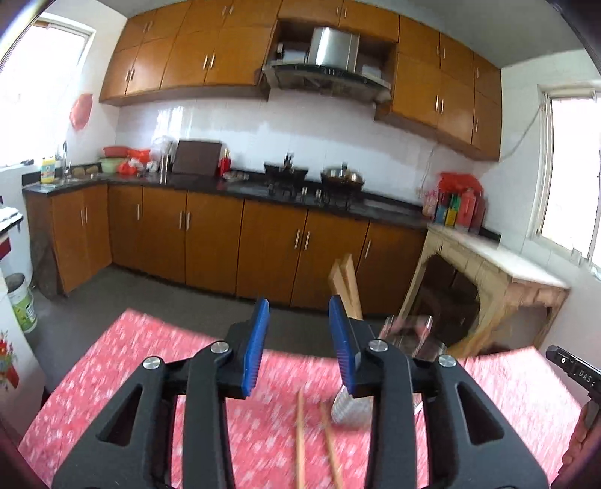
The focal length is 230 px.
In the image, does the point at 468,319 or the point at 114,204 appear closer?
the point at 468,319

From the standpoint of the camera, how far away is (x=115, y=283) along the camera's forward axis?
125.1cm

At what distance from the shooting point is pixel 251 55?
1.141 m

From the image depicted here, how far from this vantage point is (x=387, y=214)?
1.462m

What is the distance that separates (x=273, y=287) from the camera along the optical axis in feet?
4.769

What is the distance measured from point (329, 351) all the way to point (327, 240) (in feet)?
2.096

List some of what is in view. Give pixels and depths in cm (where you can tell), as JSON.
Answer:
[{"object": "red patterned tablecloth", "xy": [130, 343], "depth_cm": 30.5}, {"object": "wire basket", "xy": [409, 339]}]

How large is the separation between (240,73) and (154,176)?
956 millimetres

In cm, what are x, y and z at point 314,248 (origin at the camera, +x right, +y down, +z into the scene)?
(8.3, 2.2, 136.0)

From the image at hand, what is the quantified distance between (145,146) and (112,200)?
71.6 cm

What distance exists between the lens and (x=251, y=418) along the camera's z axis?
0.832ft

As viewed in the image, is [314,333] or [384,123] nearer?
[314,333]

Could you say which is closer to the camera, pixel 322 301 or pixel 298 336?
pixel 298 336

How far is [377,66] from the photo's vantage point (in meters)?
1.430

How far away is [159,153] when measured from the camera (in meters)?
1.613

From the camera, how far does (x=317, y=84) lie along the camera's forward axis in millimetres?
1329

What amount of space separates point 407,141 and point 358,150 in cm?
45.4

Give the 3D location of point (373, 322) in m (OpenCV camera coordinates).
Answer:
(0.520, 0.549, 1.510)
